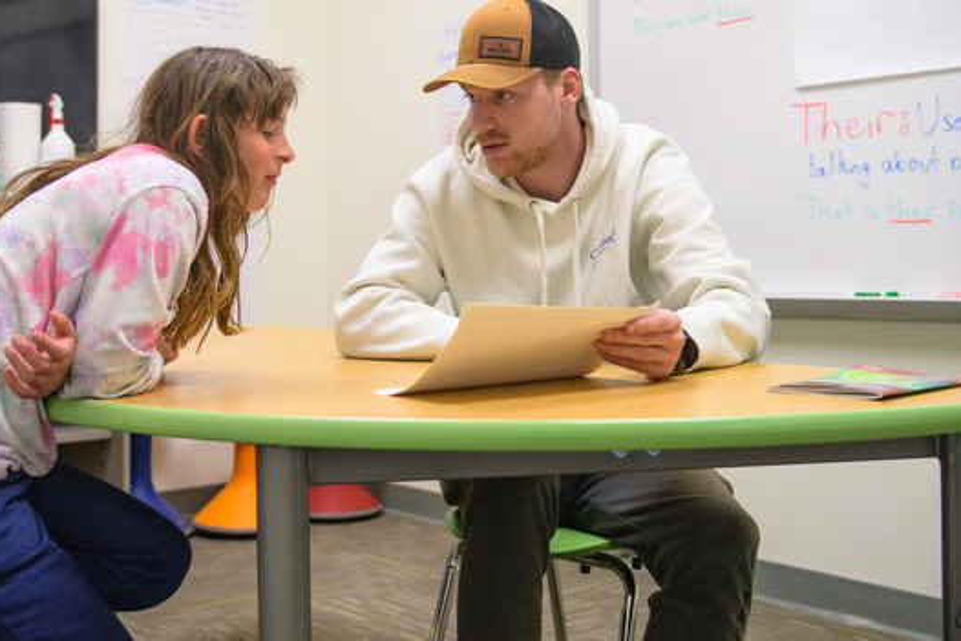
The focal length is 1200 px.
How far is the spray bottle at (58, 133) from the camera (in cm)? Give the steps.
Opposite edges: (50, 94), (65, 159)
Actual span ≈ 18.2 cm
Span in pixels = √((65 − 50)² + (159 − 94)²) = 67 px
Distance from the camera = focal length × actual span / span in pixels = 1200 × 18.2 / 67 = 326.0 cm
